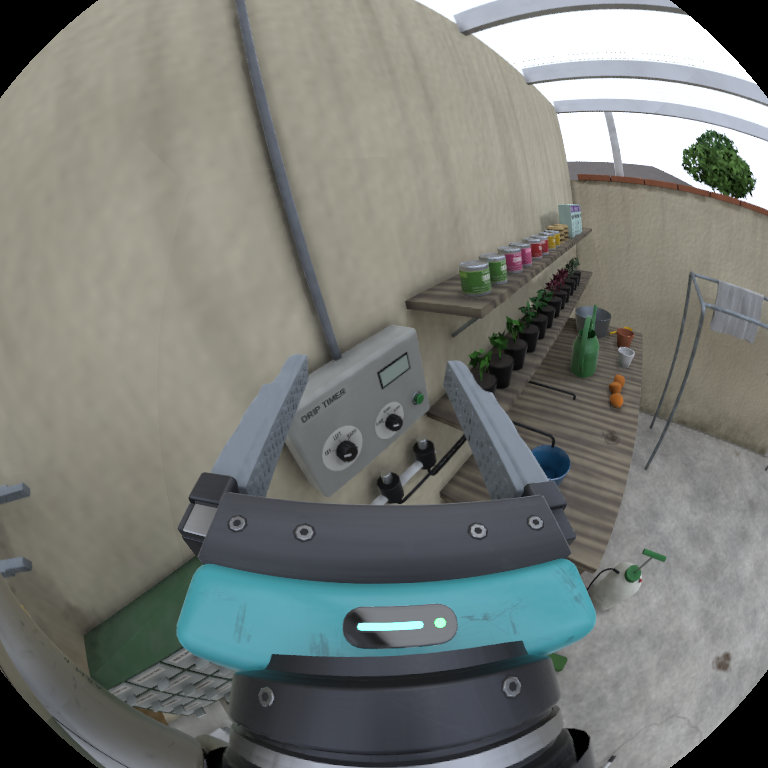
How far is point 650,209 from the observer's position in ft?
3.662

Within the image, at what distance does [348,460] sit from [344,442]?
3.1 centimetres

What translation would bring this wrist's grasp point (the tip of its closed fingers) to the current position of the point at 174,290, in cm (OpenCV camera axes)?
(-26.7, -11.3, 12.3)

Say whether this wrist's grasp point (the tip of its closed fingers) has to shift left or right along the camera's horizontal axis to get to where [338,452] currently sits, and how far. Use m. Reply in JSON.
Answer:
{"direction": "left", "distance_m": 0.070}

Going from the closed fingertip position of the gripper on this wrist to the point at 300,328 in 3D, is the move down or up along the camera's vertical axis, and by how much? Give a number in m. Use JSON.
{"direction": "up", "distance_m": 0.080}

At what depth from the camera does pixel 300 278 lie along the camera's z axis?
417 mm

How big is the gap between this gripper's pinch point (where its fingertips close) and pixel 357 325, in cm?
36.9

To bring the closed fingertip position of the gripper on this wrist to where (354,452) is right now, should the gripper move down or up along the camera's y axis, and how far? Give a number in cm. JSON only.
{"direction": "down", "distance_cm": 12.1}

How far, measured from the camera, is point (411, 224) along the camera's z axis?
0.544m

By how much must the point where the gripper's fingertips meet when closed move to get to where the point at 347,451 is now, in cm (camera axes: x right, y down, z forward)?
(-5.5, 11.7, 28.6)

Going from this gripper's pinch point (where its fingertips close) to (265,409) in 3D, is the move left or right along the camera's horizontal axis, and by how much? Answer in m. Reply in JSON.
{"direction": "left", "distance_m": 0.043}

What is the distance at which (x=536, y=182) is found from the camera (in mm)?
980

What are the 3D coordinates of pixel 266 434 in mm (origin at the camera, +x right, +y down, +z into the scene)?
(-42, 18, 96)

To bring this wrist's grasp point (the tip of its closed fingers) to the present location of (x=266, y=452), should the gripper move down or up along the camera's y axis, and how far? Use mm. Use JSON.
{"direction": "down", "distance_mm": 32}

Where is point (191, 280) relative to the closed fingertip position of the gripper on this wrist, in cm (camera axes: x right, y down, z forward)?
(-24.9, -12.8, 13.6)

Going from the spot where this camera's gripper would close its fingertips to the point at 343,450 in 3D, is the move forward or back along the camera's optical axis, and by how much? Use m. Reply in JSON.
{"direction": "forward", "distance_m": 0.284}

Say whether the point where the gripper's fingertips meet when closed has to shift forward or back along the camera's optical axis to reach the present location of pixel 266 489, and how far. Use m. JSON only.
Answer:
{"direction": "back", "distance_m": 0.076}

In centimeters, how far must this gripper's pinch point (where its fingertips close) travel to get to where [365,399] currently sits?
32.0

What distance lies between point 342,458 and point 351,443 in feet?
0.096

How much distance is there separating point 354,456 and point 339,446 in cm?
3.1
